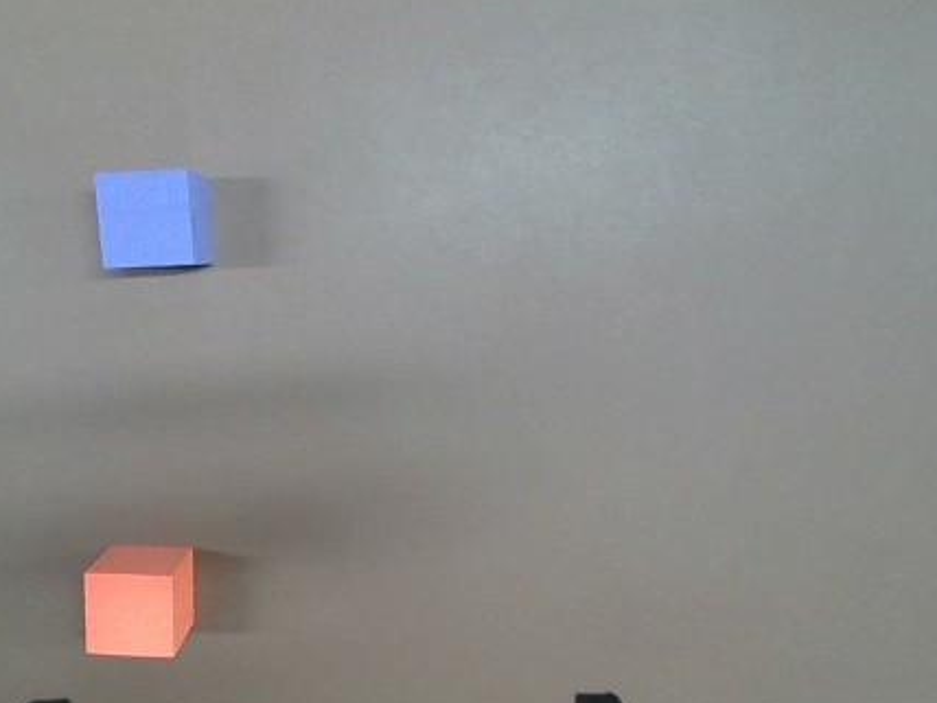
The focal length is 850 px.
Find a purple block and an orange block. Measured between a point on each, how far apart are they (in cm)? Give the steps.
Purple block: pixel (154, 222), depth ~ 53.6 cm
Orange block: pixel (139, 603), depth ~ 58.4 cm
Gap across the image ~ 25.4 cm
Depth gap = 58.4 - 53.6 = 4.8 cm
Straight-line distance = sqrt(gap across the image**2 + depth gap**2) = sqrt(25.4**2 + 4.8**2) = 25.8 cm
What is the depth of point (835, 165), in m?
0.575
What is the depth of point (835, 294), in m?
0.591
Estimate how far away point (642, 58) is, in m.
0.566
